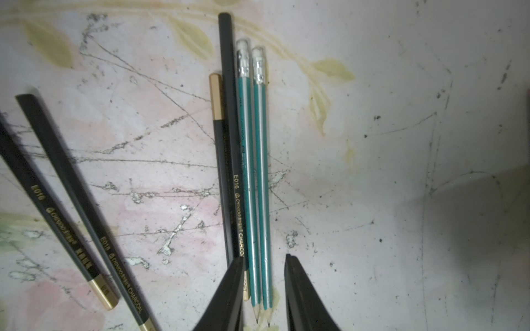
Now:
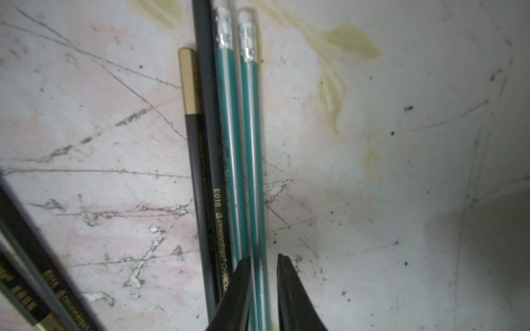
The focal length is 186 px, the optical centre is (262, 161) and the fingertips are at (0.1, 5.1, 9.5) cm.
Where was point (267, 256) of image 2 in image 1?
[270, 231]
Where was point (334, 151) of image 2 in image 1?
[322, 149]
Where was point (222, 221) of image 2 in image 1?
[239, 200]
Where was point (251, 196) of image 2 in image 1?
[258, 182]
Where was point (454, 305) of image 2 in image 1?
[421, 277]
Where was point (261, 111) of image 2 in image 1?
[268, 118]
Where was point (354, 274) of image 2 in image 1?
[339, 248]
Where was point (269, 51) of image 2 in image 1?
[273, 76]
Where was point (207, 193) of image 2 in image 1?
[227, 179]
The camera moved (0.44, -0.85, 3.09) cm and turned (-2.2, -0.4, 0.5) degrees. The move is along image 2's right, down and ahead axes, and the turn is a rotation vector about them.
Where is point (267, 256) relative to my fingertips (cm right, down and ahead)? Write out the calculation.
In image 1: (270, 231)
Lens distortion: small
Corrected for the turn = (270, 231) rotated by (2.2, 0.4, -0.5) degrees = (272, 223)
Shift in y = 223 − 256 = -33 px
Pixels from centre = 223 − 161 = 62 px
Depth = (focal length × move down − pixels from centre × move ahead) ÷ shift = (186 × (-0.85) − 62 × 3.09) ÷ (-33) = (-158.1 − 191.58) ÷ (-33) = -349.68 ÷ (-33) = 10.6 cm
Right of the camera ≈ 0.3 cm
Down from the camera ≈ 5.1 cm
From the fingertips = (right, down, depth) − fingertips = (0.3, 5.1, 10.6) − (0.1, 5.1, 9.5) = (0.2, 0.0, 1.1) cm
If I closed now, would that point be between the fingertips? maybe
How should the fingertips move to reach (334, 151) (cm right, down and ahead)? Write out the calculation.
In image 1: (322, 149)
Lens distortion: small
Corrected for the turn = (322, 149) rotated by (2.2, 0.4, -0.5) degrees = (323, 141)
Shift in x = 323 − 334 = -11 px
Pixels from centre = 323 − 262 = 61 px
Depth = (focal length × move right − pixels from centre × move ahead) ÷ shift = (186 × 0.44 − 61 × 3.09) ÷ (-11) = (81.84 − 188.49) ÷ (-11) = -106.65 ÷ (-11) = 9.7 cm
Right of the camera = (x − centre x) × depth ÷ focal length = (334 − 262) × 9.7 ÷ 186 = 3.8 cm
Down from the camera = (y − centre y) × depth ÷ focal length = (151 − 161) × 9.7 ÷ 186 = -0.5 cm
From the fingertips = (right, down, depth) − fingertips = (3.8, -0.5, 9.7) − (0.1, 5.1, 9.5) = (3.7, -5.6, 0.2) cm
If I closed now, would that point be between the fingertips? no
